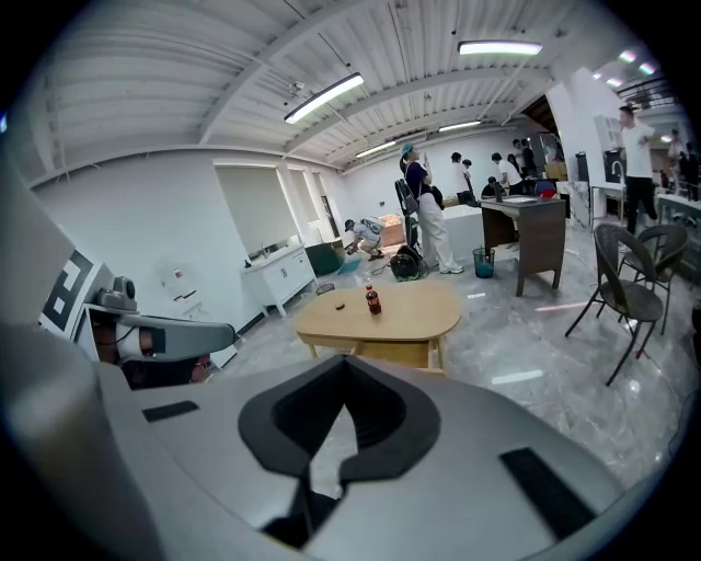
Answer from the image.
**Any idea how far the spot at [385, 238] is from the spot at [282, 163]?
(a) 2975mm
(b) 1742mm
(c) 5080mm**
(a)

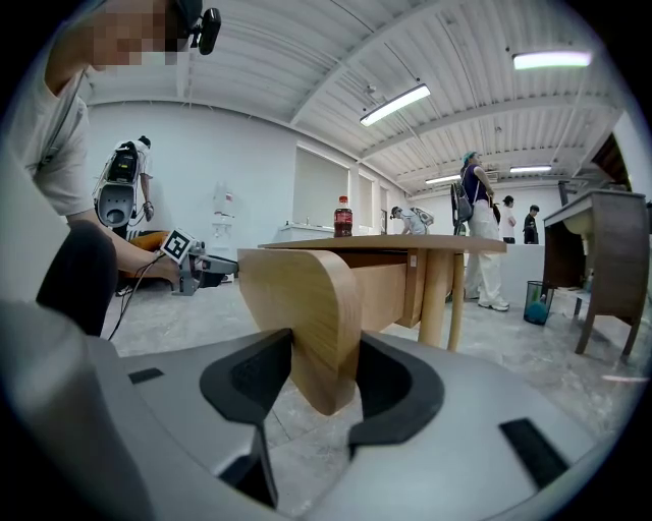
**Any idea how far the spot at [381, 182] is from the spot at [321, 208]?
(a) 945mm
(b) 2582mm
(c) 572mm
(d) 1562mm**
(b)

